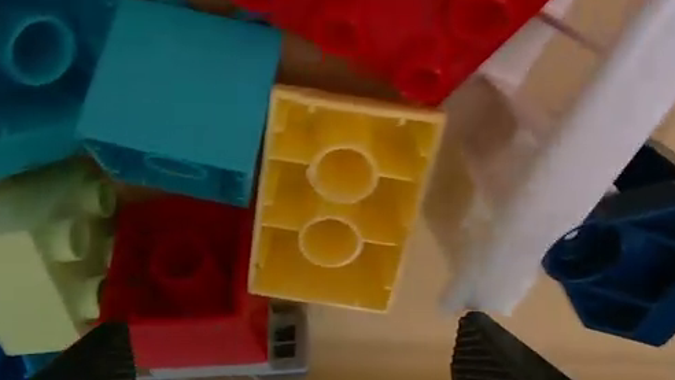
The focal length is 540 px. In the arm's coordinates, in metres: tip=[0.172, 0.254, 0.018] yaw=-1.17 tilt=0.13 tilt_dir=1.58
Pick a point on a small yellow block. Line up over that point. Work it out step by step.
Small yellow block: at (346, 159)
Where the gripper would land: (306, 279)
Offset right in the image ≈ 0.008 m
Offset up in the image ≈ 0.026 m
Image right, in the arm's axes = (cos(yaw), sin(yaw)) = (cos(-1.17), sin(-1.17)) = (0.390, -0.921)
Image up, in the arm's axes = (-sin(yaw), cos(yaw)) = (0.921, 0.390)
Move = offset right · image right + offset up · image up = 0.008 · (0.390, -0.921) + 0.026 · (0.921, 0.390) = (0.027, 0.003) m
Goal = tip + move = (0.172, 0.254) + (0.027, 0.003) = (0.199, 0.257) m
Length of the move = √(0.027² + 0.003²) = 0.027 m
Lined up before moving (within 0.02 m)? 0.027 ≥ 0.02, so no
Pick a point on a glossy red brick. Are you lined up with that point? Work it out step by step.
Glossy red brick: at (176, 284)
Where the gripper would land: (306, 279)
Offset right in the image ≈ -0.028 m
Offset up in the image ≈ -0.003 m
Image right, in the arm's axes = (cos(yaw), sin(yaw)) = (cos(-1.17), sin(-1.17)) = (0.390, -0.921)
Image up, in the arm's axes = (-sin(yaw), cos(yaw)) = (0.921, 0.390)
Move = offset right · image right + offset up · image up = -0.028 · (0.390, -0.921) + (-0.003) · (0.921, 0.390) = (-0.014, 0.025) m
Goal = tip + move = (0.172, 0.254) + (-0.014, 0.025) = (0.158, 0.279) m
Length of the move = √((-0.014)² + 0.025²) = 0.029 m
Lined up (within 0.02 m)? 0.029 ≥ 0.02, so no
